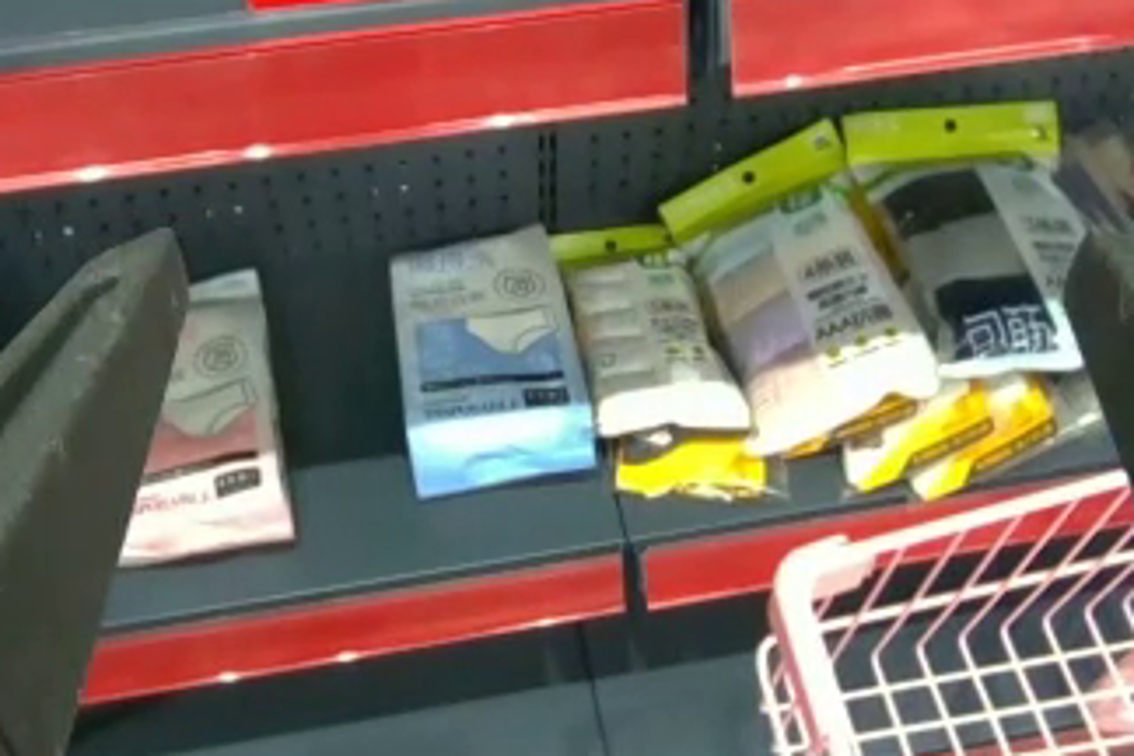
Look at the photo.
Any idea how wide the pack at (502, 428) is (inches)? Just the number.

4.4

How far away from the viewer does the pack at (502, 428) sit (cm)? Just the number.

72.4

